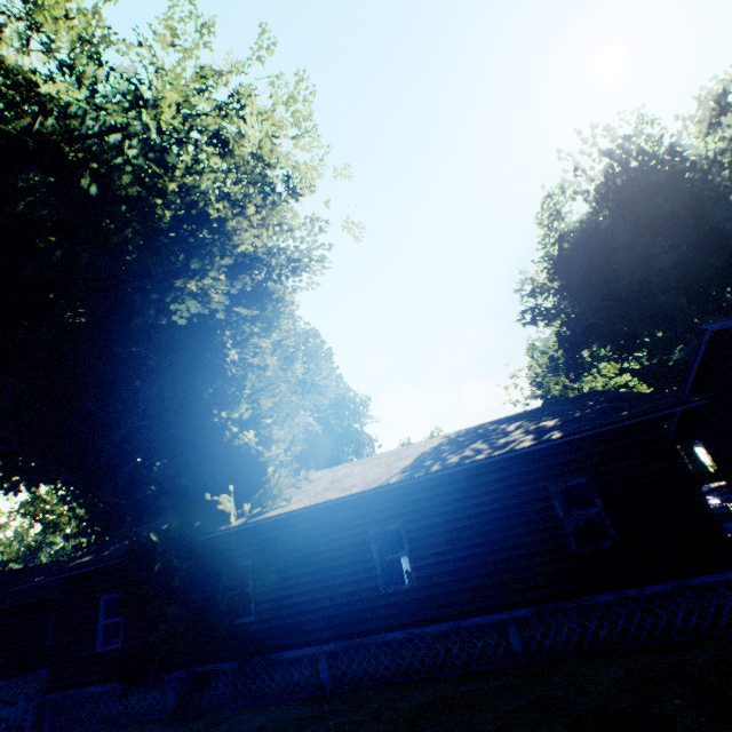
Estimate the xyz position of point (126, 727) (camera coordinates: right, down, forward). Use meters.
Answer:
(-6.91, 10.44, 10.55)

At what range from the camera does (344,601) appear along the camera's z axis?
10.1m

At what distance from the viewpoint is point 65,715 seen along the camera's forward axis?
38.2 ft

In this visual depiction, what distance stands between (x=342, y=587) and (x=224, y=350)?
8.15 metres

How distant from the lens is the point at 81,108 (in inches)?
326

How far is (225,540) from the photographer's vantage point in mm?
11914

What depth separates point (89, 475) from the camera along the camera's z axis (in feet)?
34.4

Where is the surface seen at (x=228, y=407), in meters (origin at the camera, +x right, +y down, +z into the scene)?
(-4.94, 1.50, 13.12)

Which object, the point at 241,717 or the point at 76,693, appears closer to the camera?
the point at 241,717

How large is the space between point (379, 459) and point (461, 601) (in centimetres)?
618

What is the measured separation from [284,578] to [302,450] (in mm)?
15082

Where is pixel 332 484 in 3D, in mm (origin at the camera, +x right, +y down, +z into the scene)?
(-1126, 3949, 12211)

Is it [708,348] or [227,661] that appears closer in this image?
[227,661]

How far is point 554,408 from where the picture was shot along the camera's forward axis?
13.1m

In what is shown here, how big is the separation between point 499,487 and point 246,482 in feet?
27.2

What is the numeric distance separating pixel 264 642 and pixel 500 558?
7.03 m

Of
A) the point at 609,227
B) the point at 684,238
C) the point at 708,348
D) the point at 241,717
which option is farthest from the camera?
the point at 609,227

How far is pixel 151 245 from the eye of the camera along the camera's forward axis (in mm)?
8930

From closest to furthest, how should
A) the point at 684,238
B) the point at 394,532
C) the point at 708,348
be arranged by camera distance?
the point at 708,348, the point at 394,532, the point at 684,238

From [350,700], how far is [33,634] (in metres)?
21.6

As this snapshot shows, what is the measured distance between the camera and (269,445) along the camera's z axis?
1317 cm

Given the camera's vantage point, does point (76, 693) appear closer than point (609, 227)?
Yes

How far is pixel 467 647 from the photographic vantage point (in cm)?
890
